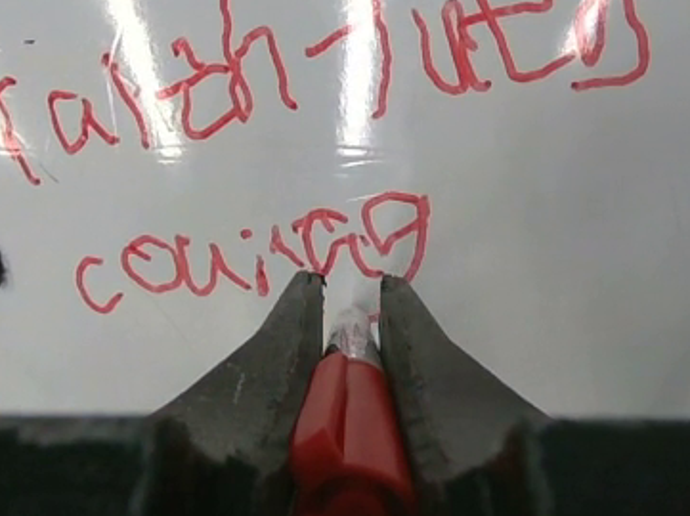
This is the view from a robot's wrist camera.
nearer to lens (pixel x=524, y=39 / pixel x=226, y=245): pixel x=524, y=39
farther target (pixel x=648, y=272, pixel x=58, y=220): pixel x=58, y=220
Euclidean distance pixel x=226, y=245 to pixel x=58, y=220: 5.7 cm
